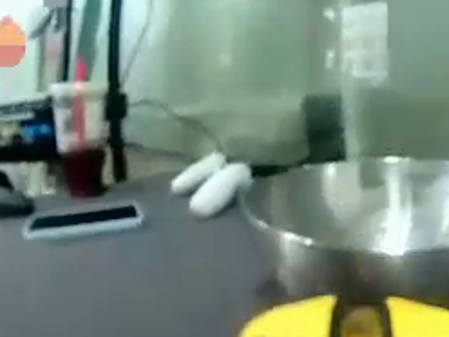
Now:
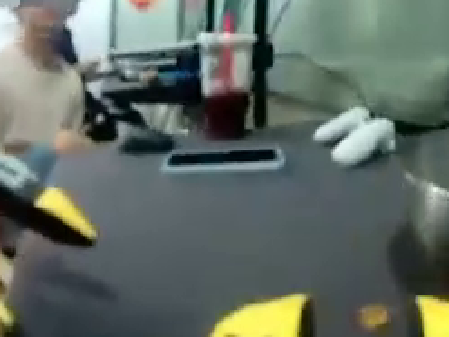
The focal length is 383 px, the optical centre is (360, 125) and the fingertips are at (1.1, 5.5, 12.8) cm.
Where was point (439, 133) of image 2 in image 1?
[291, 173]
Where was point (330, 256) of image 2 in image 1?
[199, 314]
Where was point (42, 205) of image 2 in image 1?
out of view
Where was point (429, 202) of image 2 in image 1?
[285, 248]
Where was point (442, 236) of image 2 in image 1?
[303, 283]
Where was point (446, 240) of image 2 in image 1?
[307, 286]
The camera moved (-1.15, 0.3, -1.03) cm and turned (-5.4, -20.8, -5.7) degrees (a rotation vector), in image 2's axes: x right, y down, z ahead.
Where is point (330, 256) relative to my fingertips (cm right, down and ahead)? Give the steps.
Match in image 1: (199, 314)
Lens distortion: too large to triangulate
Estimated depth ≈ 28.6 cm
Right of the camera ≈ -2.3 cm
Down from the camera ≈ 10.2 cm
Offset = (right, down, depth) − fingertips = (-2.3, 10.2, 28.6) − (1.1, 5.5, 12.8) = (-3.4, 4.7, 15.8) cm
If I closed now, would that point be between the fingertips? no
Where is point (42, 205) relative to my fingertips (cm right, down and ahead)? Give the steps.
Match in image 1: out of view, so can't triangulate
Estimated depth ≈ 16.8 cm
Right of the camera ≈ -19.2 cm
Down from the camera ≈ 4.9 cm
Offset = (right, down, depth) − fingertips = (-19.2, 4.9, 16.8) − (1.1, 5.5, 12.8) = (-20.3, -0.6, 4.0) cm
If I closed now, would that point be between the fingertips? no
